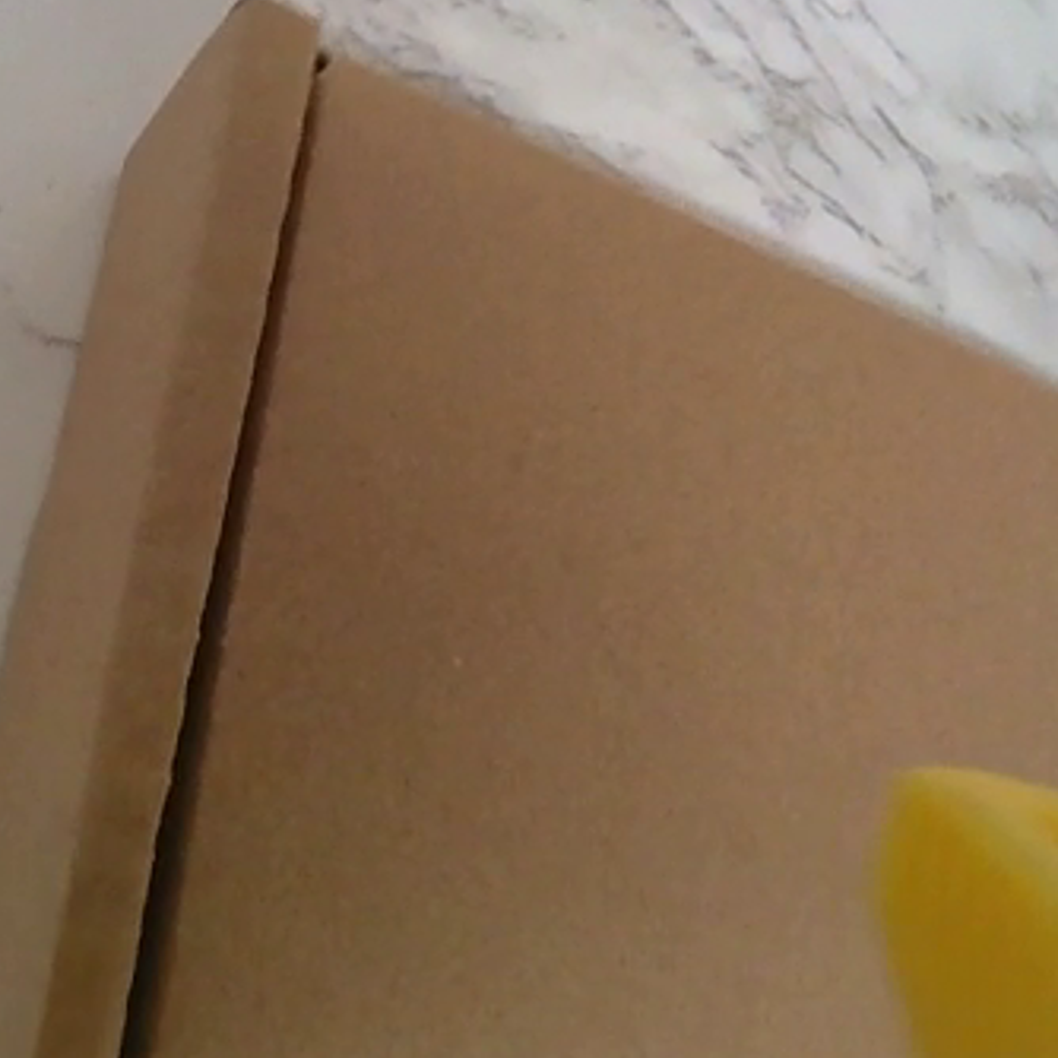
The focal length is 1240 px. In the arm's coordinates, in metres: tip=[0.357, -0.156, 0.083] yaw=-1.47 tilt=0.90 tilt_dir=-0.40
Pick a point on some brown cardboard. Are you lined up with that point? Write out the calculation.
Brown cardboard: at (33, 980)
Where the gripper would land if it went straight down: (244, 806)
Error right in the image ≈ -0.018 m
Error up in the image ≈ -0.015 m
Image right, in the arm's axes = (cos(yaw), sin(yaw)) = (cos(-1.47), sin(-1.47)) = (0.101, -0.995)
Image up, in the arm's axes = (-sin(yaw), cos(yaw)) = (0.995, 0.101)
Move = error right * image right + error up * image up = -0.018 * (0.101, -0.995) + (-0.015) * (0.995, 0.101) = (-0.017, 0.016) m
Target = tip + move = (0.357, -0.156) + (-0.017, 0.016) = (0.340, -0.140) m
Distance to move = sqrt((-0.017)^2 + 0.016^2) = 0.023 m
Lined up (within 0.02 m)? 0.023 >= 0.02, so no
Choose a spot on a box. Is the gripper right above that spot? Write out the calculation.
Box: at (530, 552)
Where the gripper would land if it went straight down: (244, 806)
Error right in the image ≈ 0.036 m
Error up in the image ≈ 0.028 m
Image right, in the arm's axes = (cos(yaw), sin(yaw)) = (cos(-1.47), sin(-1.47)) = (0.101, -0.995)
Image up, in the arm's axes = (-sin(yaw), cos(yaw)) = (0.995, 0.101)
Move = error right * image right + error up * image up = 0.036 * (0.101, -0.995) + 0.028 * (0.995, 0.101) = (0.031, -0.033) m
Target = tip + move = (0.357, -0.156) + (0.031, -0.033) = (0.388, -0.189) m
Distance to move = sqrt(0.031^2 + (-0.033)^2) = 0.045 m
Lined up (within 0.02 m)? 0.045 >= 0.02, so no
